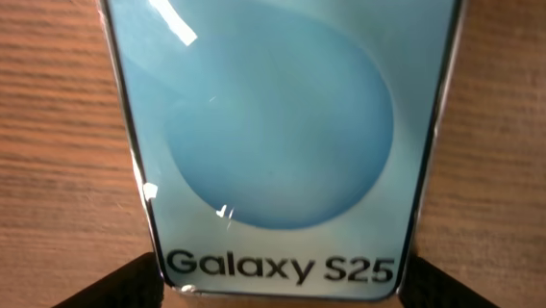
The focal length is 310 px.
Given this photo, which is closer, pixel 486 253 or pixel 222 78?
pixel 222 78

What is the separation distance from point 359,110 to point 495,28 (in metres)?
0.034

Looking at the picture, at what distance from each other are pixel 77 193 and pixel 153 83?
4.5cm

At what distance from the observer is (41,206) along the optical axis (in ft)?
0.306

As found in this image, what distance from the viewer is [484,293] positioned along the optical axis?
0.094 meters

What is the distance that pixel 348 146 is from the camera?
0.233ft

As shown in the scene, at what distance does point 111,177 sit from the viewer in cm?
8.8

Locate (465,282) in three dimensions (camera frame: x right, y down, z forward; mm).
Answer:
(60, 40, 93)

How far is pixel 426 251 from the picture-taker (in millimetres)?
90

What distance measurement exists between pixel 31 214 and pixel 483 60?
12.8 centimetres

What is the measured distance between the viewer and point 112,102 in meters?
0.079

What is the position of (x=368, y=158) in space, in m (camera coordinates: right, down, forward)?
(0.022, 0.001, 0.072)

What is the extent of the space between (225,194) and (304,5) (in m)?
0.046

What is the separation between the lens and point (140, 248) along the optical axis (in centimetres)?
9.7

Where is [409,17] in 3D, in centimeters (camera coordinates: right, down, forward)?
(2.7, -2.7, 6.2)

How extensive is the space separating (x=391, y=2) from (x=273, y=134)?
0.118 feet

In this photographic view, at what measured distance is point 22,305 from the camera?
0.112 m

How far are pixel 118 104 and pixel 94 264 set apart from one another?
5.6cm

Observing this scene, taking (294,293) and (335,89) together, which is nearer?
(335,89)

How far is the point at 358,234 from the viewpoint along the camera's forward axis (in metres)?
0.080
